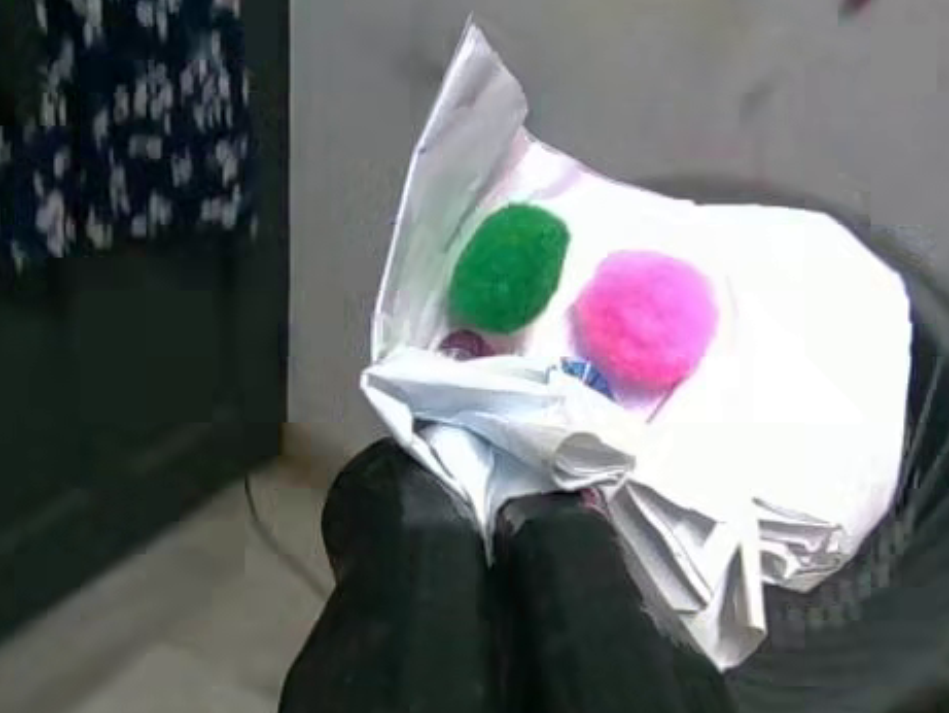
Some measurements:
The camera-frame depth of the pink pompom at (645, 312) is 4.5 inches.
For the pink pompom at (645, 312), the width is 0.7 inches.
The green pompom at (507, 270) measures 0.5 inches across.
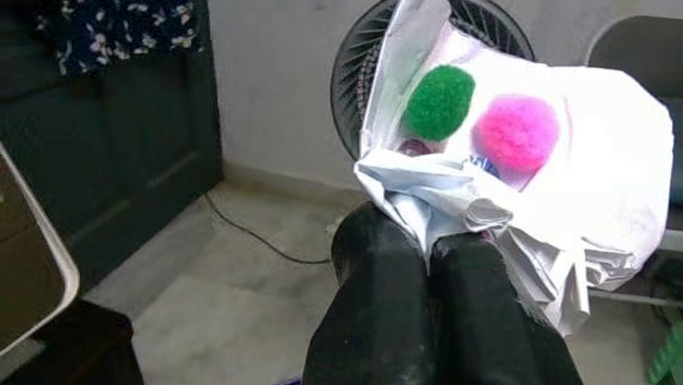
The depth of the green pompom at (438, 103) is 4.3 inches.
